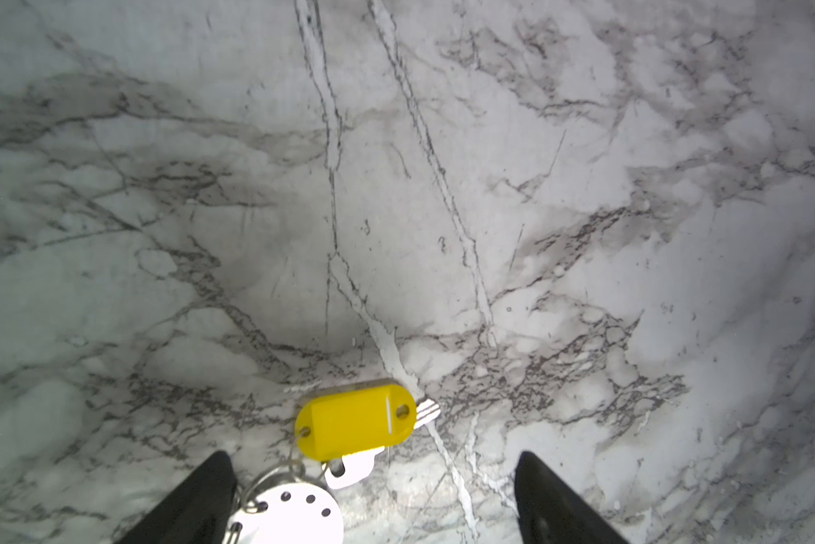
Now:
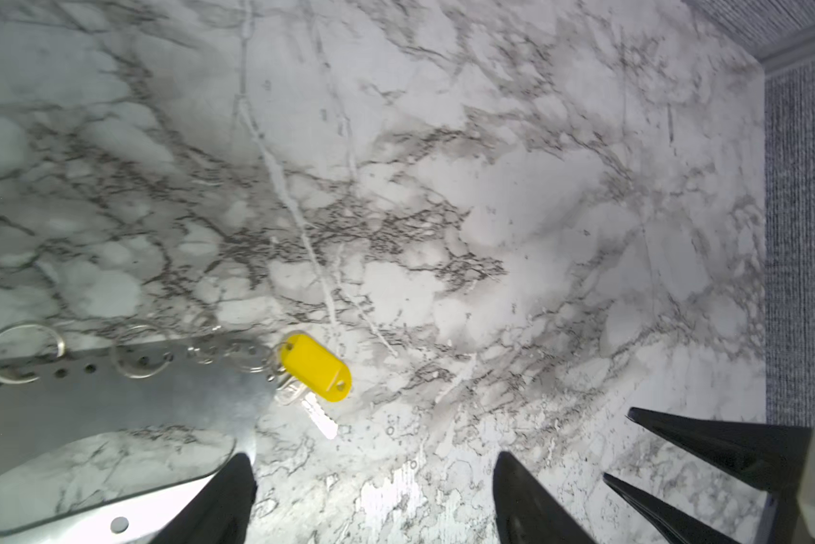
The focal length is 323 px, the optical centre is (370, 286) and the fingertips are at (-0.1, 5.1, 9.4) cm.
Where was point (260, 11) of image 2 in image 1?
[349, 121]
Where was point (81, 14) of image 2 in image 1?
[124, 205]
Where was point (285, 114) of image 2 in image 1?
[392, 260]
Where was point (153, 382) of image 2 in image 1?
out of view
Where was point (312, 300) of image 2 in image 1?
[443, 501]
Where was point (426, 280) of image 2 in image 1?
[585, 431]
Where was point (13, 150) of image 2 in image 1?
[68, 418]
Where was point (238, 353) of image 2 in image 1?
out of view
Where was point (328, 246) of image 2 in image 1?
[458, 424]
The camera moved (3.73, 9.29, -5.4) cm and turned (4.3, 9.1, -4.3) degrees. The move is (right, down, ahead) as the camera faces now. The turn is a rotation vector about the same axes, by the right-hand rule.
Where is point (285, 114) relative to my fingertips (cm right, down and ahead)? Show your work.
In image 1: (392, 260)
Lens distortion: small
With the camera's turn undone = (392, 260) rotated by (-4.3, -9.1, 4.3) degrees = (342, 284)
Shift in y = 284 − 114 = 170 px
Pixels from centre = 284 − 286 = -2 px
Depth = (focal length × move down − pixels from centre × move ahead) ÷ shift = (323 × 9.29 − (-2) × (-5.4)) ÷ 170 = (3000.67 − 10.8) ÷ 170 = 2989.87 ÷ 170 = 17.6 cm
Right of the camera ≈ -4.7 cm
Down from the camera ≈ -8.8 cm
From the fingertips = (right, down, depth) − fingertips = (-4.7, -8.8, 17.6) − (-0.1, 5.1, 9.4) = (-4.6, -13.9, 8.2) cm
Would the fingertips close on that exact spot? no
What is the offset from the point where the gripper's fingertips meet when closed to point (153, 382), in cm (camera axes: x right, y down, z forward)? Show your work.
In image 1: out of view, so can't triangulate
Depth ≈ 15.7 cm
Right of the camera ≈ -10.6 cm
Down from the camera ≈ 4.3 cm
From the fingertips = (right, down, depth) − fingertips = (-10.6, 4.3, 15.7) − (-0.1, 5.1, 9.4) = (-10.5, -0.8, 6.3) cm
Would the fingertips close on that exact spot? no
